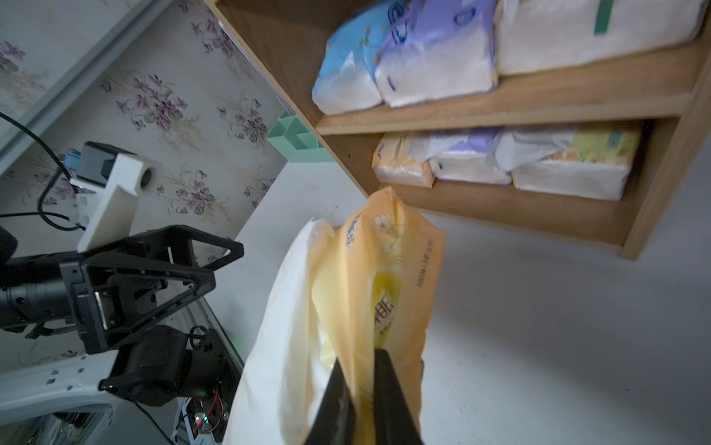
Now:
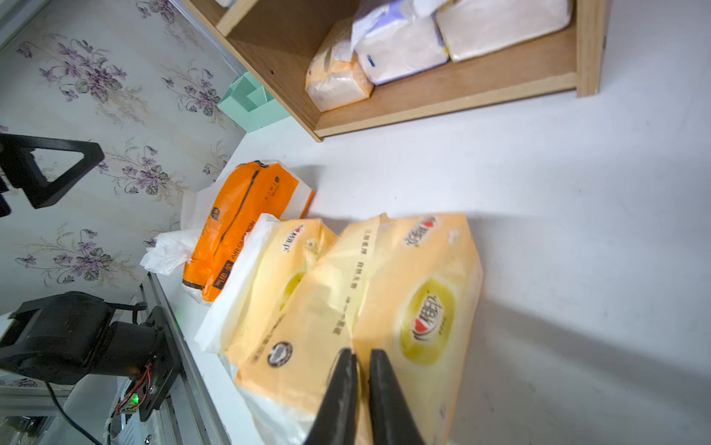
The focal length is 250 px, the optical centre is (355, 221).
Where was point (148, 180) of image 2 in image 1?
[196, 201]
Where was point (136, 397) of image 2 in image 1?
[207, 421]
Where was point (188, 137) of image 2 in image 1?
[234, 162]
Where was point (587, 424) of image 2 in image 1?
out of view
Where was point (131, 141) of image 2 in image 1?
[185, 165]
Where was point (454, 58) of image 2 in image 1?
[516, 186]
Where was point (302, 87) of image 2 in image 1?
[369, 163]
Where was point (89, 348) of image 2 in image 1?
[177, 378]
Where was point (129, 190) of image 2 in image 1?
[180, 210]
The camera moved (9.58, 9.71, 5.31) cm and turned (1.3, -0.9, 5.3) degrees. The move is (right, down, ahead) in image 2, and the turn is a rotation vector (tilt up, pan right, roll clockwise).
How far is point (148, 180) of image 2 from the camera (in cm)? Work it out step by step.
Match in image 1: (196, 201)
Lens distortion: small
With the camera's turn undone = (196, 201) rotated by (-1.3, 0.9, -5.3) degrees = (201, 221)
Shift in x = 201 − 148 = 53 px
Pixels from centre = 201 − 355 = -154 px
Depth = (focal length × move right − pixels from centre × move ahead) ÷ shift = (250 × 9.58 − (-154) × 5.31) ÷ 53 = (2395 − (-817.74)) ÷ 53 = 3212.74 ÷ 53 = 60.6 cm
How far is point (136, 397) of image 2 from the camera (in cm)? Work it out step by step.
Match in image 1: (207, 421)
Lens distortion: small, but non-square pixels can throw off triangulation
Estimated depth ≈ 32.5 cm
